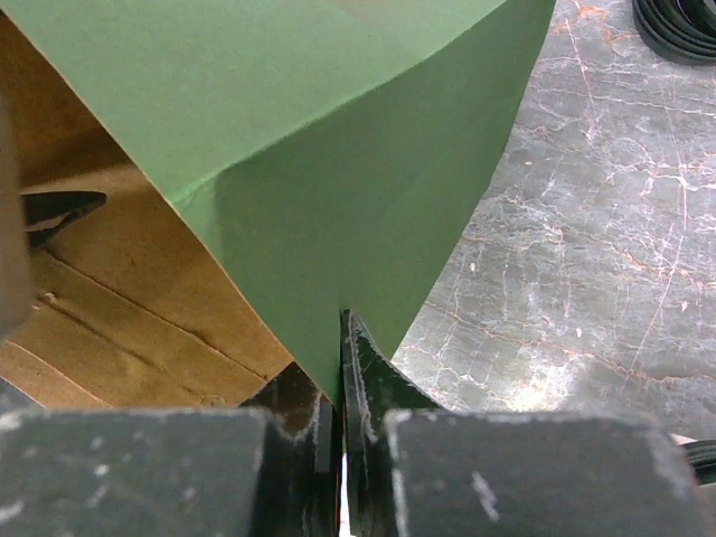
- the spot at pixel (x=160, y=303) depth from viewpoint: 8.5 inches
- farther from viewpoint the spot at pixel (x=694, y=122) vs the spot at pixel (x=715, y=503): the spot at pixel (x=694, y=122)
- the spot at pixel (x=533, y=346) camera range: 11.6 inches
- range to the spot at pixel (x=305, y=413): 3.0 inches
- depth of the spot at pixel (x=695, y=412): 10.6 inches
